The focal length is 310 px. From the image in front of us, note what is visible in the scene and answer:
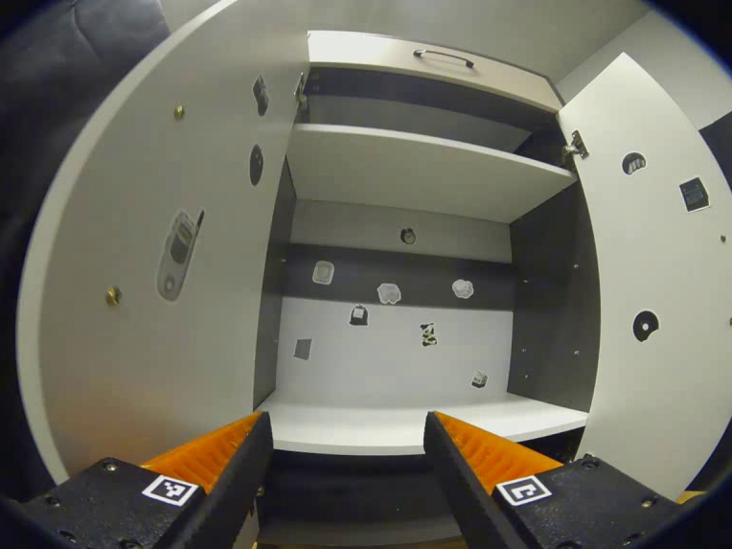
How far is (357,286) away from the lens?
1.870ft

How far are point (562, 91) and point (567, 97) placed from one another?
2.5 centimetres

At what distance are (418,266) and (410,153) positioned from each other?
9.97 inches

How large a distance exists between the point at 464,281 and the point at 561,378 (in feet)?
0.96

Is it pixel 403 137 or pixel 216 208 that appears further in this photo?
pixel 403 137

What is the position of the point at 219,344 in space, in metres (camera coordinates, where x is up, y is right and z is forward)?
(-0.054, -0.100, 0.188)

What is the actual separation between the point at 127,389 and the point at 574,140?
63.6 centimetres

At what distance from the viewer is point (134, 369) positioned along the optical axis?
9.0cm

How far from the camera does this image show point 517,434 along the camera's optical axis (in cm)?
29.2

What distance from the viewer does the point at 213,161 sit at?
149mm

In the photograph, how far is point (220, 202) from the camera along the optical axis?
0.17 meters

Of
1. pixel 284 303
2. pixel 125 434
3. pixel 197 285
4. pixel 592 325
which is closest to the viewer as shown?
pixel 125 434

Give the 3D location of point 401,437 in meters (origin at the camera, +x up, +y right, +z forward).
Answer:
(-0.213, 0.044, 0.307)

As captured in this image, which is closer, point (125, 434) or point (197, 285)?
point (125, 434)

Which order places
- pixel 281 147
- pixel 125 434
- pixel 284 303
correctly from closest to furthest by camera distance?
pixel 125 434 < pixel 281 147 < pixel 284 303

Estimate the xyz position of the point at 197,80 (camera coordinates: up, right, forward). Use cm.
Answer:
(11.0, -8.0, 10.5)

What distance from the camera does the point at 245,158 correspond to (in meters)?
0.20

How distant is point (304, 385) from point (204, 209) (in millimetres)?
466

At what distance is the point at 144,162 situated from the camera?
0.09 m

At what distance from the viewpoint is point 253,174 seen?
229 mm

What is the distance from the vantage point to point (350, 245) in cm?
58.7

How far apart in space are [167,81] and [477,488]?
20.7 centimetres

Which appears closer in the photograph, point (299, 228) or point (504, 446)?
point (504, 446)
